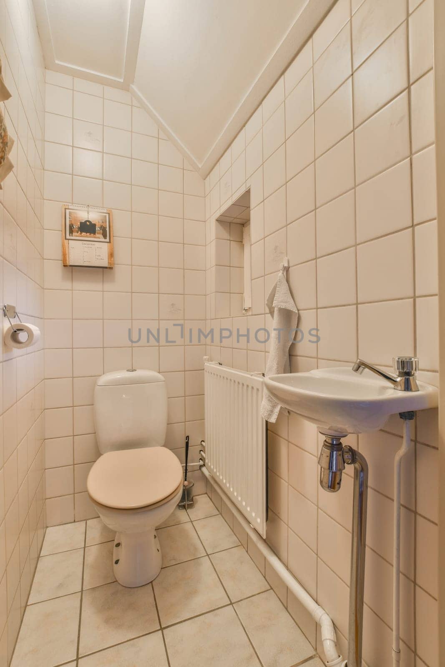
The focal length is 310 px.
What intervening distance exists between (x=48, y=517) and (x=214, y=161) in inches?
85.3

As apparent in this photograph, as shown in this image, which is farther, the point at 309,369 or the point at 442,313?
the point at 309,369

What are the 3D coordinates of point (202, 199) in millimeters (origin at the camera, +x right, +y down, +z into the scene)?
(-126, -860, 1969)

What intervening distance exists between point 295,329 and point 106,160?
4.83ft

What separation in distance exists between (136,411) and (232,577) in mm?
850

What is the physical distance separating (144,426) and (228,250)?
1096mm

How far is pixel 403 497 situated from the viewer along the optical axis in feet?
2.24

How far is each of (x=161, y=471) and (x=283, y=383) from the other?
30.1 inches

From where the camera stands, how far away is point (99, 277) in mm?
1704

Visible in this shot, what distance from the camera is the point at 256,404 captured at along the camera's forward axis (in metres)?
1.20

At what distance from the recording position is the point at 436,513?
617 mm

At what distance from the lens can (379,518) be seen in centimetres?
75

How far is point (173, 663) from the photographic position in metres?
0.95

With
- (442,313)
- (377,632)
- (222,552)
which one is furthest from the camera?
(222,552)

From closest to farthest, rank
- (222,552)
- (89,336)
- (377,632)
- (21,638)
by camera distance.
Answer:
(377,632), (21,638), (222,552), (89,336)

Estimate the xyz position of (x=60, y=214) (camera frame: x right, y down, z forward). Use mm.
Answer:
(-864, -632, 1635)

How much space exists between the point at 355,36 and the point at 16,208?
114 centimetres

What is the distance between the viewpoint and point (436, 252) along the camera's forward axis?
2.06ft

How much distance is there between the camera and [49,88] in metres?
1.63

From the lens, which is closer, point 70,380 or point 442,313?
point 442,313

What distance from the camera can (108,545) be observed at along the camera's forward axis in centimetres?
149

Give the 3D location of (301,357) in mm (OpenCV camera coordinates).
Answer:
(274, 84, 1062)
